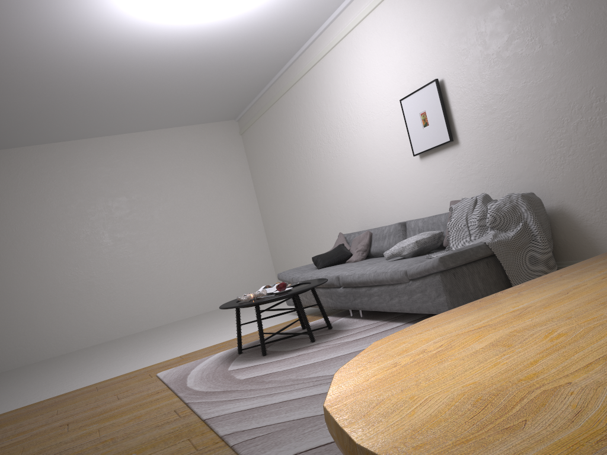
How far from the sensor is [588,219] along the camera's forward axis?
3.70m

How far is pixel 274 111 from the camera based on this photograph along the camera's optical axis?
8.04m

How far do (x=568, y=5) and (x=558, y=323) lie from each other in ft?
12.5

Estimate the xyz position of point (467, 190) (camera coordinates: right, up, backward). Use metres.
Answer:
(1.28, 0.34, -4.71)

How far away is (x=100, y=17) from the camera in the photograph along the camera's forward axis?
15.5ft

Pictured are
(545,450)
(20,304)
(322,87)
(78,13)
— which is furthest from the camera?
(20,304)

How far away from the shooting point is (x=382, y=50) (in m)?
5.36

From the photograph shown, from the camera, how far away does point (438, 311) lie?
3.55 m

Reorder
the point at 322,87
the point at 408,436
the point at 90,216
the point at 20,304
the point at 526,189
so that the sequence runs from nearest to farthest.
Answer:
the point at 408,436 < the point at 526,189 < the point at 322,87 < the point at 20,304 < the point at 90,216

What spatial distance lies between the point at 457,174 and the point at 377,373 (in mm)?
4633

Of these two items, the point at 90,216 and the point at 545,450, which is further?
the point at 90,216

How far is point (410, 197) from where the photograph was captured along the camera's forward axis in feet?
18.0

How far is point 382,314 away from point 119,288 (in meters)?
5.35

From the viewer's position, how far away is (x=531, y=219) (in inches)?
147

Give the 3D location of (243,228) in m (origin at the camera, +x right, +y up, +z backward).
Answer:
(-1.45, -0.02, -9.37)

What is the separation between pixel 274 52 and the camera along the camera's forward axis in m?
6.67

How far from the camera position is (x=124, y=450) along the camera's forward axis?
2677mm

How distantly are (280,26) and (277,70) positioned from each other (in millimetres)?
1491

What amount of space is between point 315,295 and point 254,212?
5.20 m

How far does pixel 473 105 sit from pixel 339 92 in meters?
2.20

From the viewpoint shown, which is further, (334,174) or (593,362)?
(334,174)

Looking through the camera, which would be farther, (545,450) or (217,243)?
(217,243)

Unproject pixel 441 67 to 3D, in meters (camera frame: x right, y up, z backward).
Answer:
(1.04, 1.42, -4.67)
